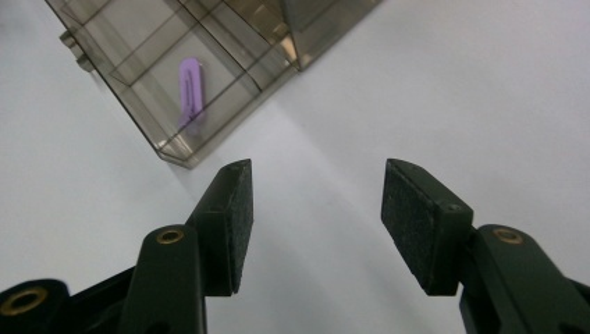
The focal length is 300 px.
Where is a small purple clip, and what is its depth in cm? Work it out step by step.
Location: (189, 68)
Opposite edges: (190, 121), (192, 57)
Size in the image = √((192 − 190)² + (121 − 57)²) = 64 px
Actual size ≈ 4.2 cm
Depth = focal length × actual size ÷ size in the image = 300 × 4.2 ÷ 64 = 19.7 cm
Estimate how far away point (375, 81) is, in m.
0.178
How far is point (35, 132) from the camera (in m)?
0.211
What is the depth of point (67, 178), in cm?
19.9
